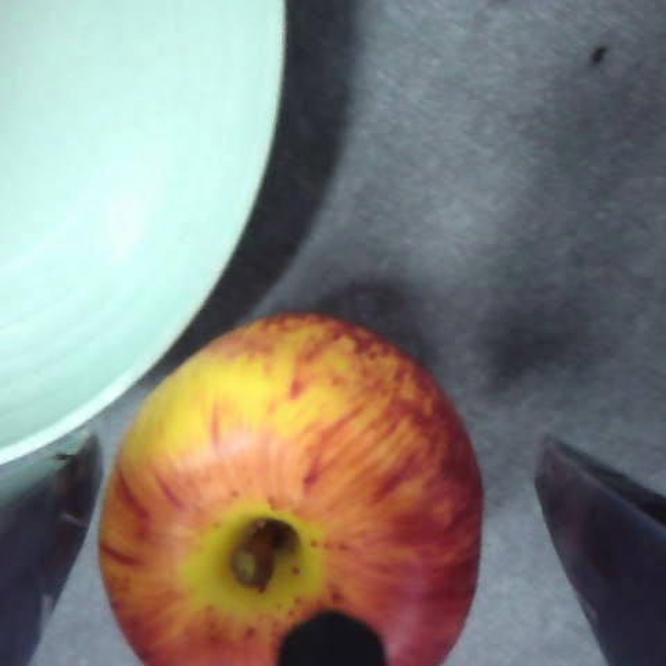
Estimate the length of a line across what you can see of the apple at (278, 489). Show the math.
True size ~ 6.3 cm
Edge pixels: (107, 489), (480, 489)
Apparent size = 480 - 107 = 373 px
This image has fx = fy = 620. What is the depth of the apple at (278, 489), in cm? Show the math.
Depth = focal length * true size / apparent size = 620 * 6.3 / 373 = 10.5 cm
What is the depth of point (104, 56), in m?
0.16
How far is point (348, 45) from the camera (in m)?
0.15
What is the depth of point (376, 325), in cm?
15.7
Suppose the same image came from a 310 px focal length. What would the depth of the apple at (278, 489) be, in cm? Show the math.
Depth = focal length * true size / apparent size = 310 * 6.3 / 373 = 5.2 cm
